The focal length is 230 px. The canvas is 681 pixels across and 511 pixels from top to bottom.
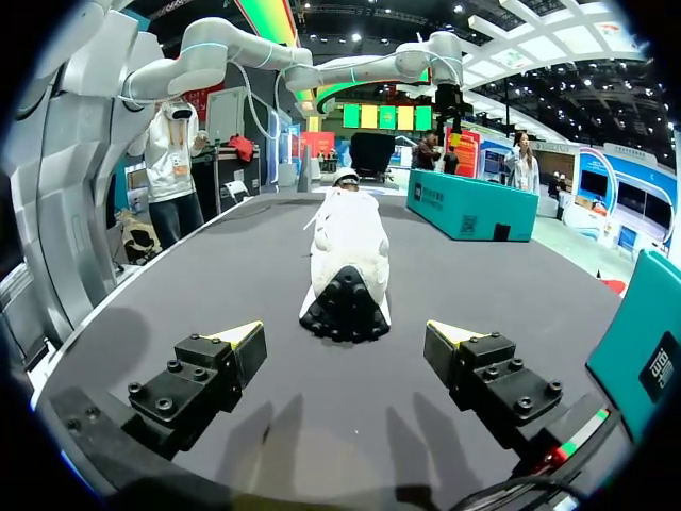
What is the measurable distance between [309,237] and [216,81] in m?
0.432

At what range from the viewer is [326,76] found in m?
0.599

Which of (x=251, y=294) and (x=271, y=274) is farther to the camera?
(x=271, y=274)

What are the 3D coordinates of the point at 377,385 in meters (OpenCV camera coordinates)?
(0.025, 0.111, 0.151)

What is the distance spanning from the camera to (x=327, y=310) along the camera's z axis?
7.68 inches

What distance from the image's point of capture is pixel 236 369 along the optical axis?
0.269 feet

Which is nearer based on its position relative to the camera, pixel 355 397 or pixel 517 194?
pixel 355 397

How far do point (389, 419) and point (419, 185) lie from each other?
667 millimetres

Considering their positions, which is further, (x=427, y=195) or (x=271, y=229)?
(x=427, y=195)

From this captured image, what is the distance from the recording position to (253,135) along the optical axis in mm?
4596

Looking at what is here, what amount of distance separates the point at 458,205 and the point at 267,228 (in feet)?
1.462

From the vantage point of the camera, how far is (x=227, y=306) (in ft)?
0.771

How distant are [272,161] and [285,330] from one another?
21.436 feet

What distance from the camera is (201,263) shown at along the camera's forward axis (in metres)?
0.331

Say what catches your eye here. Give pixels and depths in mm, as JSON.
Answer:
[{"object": "shoe", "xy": [347, 261], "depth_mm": 178}]

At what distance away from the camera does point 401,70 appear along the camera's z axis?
0.537 m

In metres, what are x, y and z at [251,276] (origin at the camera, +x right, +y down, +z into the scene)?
(-0.134, 0.045, 0.303)

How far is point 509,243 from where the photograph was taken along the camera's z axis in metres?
0.479
